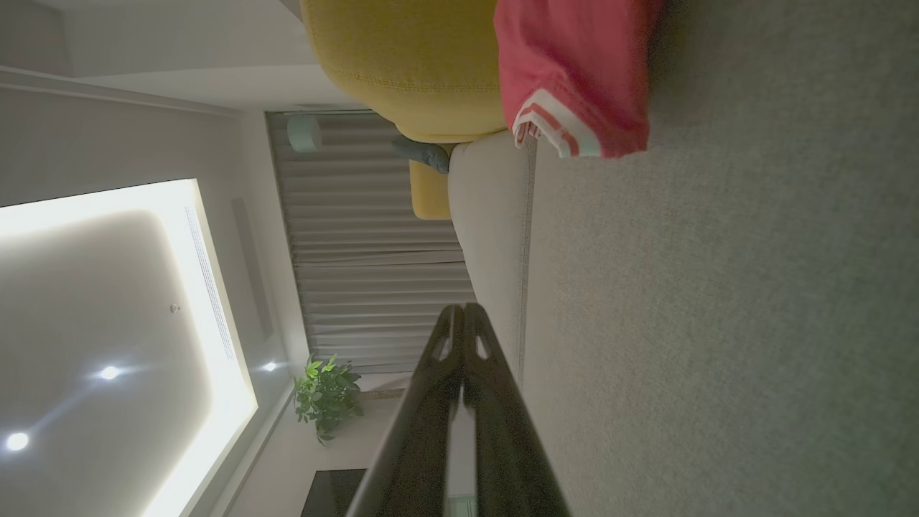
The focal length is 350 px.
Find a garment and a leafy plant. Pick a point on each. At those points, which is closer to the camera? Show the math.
Garment: at (572, 42), depth ≈ 15.9 cm
Leafy plant: at (327, 388), depth ≈ 353.7 cm
Comparison: 15.9 < 353.7
Closer: garment
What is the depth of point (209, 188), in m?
2.965
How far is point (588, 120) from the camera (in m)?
0.148
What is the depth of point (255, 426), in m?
3.536
